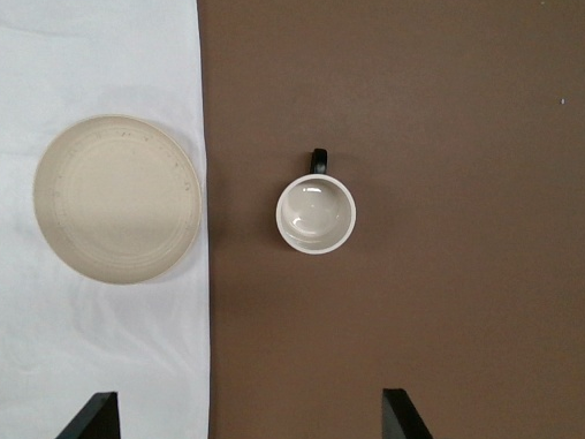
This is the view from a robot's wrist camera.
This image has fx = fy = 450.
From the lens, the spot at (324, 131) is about 61 centimeters away.
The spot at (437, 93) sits 60 centimeters from the camera.
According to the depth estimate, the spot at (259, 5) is 58 centimeters from the camera.
